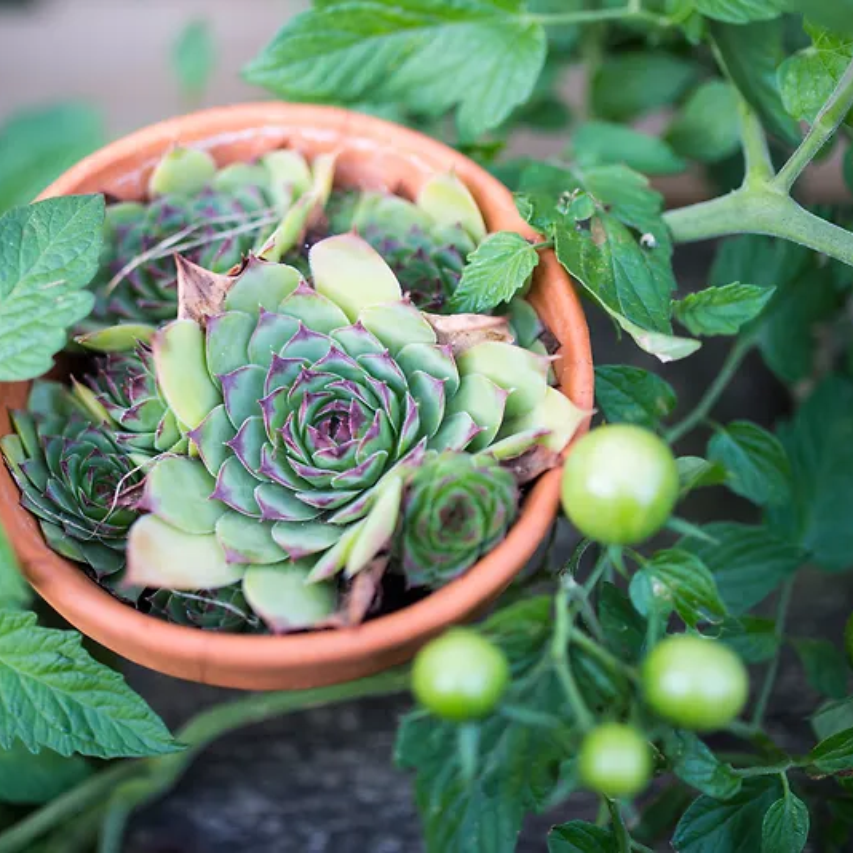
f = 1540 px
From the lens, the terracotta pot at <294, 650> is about 17.4 in away.
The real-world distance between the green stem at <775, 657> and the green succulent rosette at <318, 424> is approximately 8.4 in.
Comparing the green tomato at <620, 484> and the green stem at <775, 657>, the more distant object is the green stem.
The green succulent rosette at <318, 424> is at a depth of 18.2 in.
